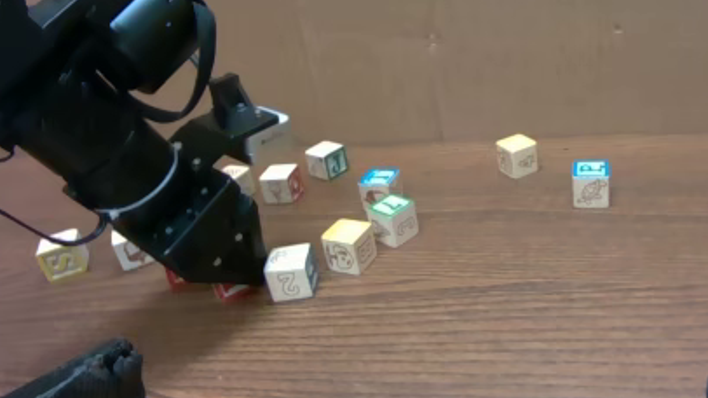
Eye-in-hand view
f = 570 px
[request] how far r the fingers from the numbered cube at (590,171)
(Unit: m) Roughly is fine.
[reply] About 0.40 m.
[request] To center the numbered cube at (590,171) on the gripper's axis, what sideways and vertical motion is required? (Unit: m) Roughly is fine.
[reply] Right: 0.12 m / down: 0.13 m.
